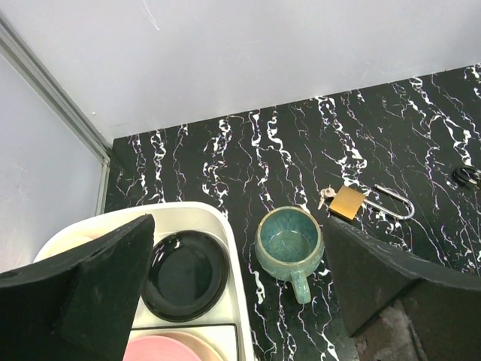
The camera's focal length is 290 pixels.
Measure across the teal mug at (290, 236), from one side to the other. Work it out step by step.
Physical size ~ 11.0 cm
Edges: (280, 279), (298, 208)
Size in the image = sqrt((298 - 280)**2 + (279 - 208)**2) = 73 px
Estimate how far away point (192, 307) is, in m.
0.45
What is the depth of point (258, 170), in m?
0.60
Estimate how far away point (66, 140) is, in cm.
59.1
